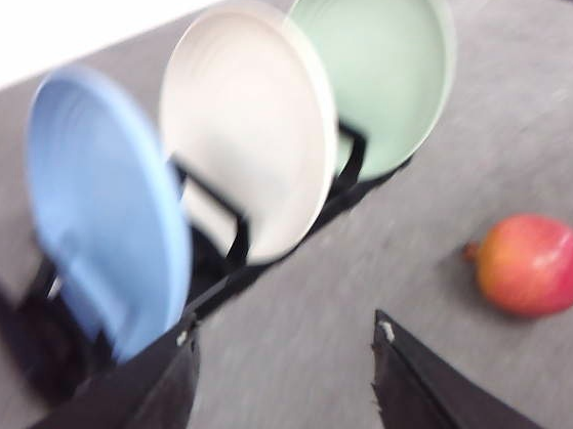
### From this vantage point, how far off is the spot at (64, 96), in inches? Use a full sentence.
The camera sees the spot at (64, 96) at a depth of 13.2 inches.

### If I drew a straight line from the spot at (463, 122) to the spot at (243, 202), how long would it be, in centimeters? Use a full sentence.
Measured in 3D, the distance from the spot at (463, 122) to the spot at (243, 202) is 32.3 centimeters.

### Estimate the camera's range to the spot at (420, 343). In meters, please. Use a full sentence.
The distance between the lens and the spot at (420, 343) is 0.106 meters.

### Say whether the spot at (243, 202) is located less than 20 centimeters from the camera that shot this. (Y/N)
N

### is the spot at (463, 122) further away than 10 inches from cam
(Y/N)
Y

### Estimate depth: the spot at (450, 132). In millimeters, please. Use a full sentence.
In this image, the depth of the spot at (450, 132) is roughly 568 millimeters.

